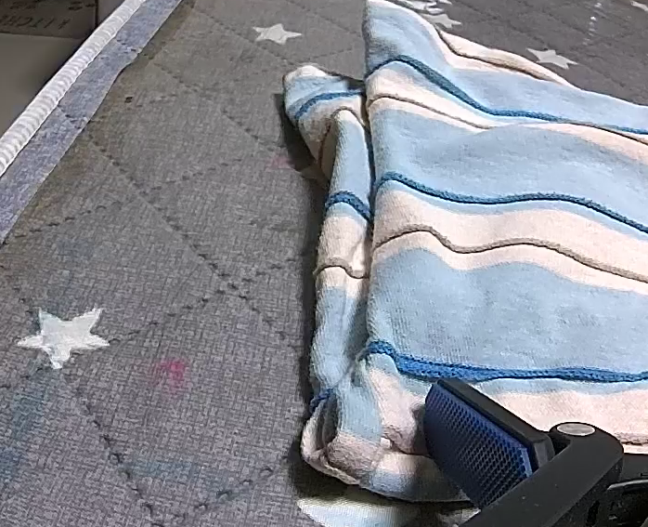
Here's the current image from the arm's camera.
- camera range to pixel (211, 270) (cm): 19
- farther target (pixel (62, 508), pixel (35, 209)): pixel (35, 209)
- pixel (27, 315) to pixel (211, 270) dist (cm): 5
- spatial distance pixel (62, 508) to pixel (116, 328) (cm): 5
- camera depth of pixel (27, 315) (cm): 17
- proximity winner pixel (632, 442) vs pixel (116, 328): pixel (632, 442)
- camera range to pixel (358, 251) (cm): 19
